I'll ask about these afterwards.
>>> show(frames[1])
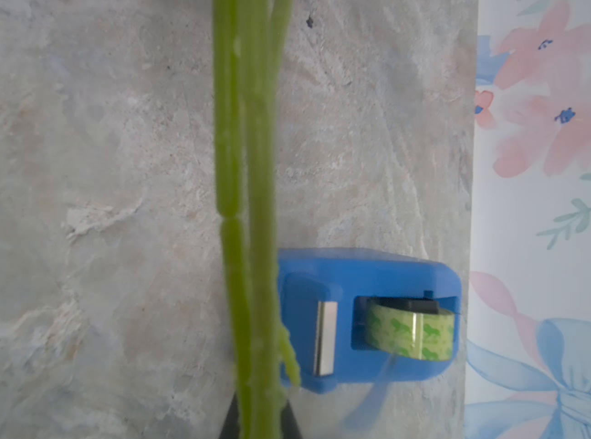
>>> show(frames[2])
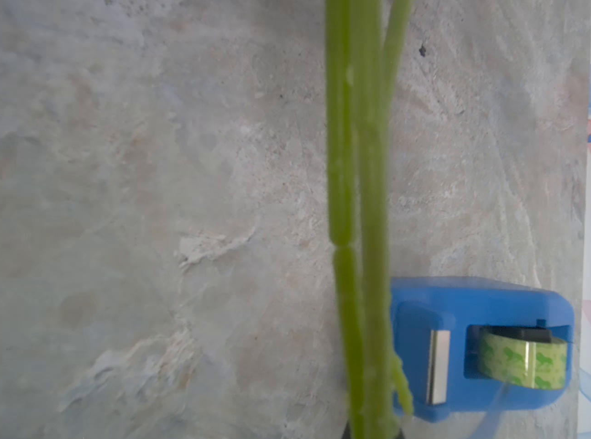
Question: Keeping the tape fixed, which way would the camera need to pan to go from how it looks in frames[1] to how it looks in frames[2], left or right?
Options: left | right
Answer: left

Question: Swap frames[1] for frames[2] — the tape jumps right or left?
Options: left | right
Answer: right

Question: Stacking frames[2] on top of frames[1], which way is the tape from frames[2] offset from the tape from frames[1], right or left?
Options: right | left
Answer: right

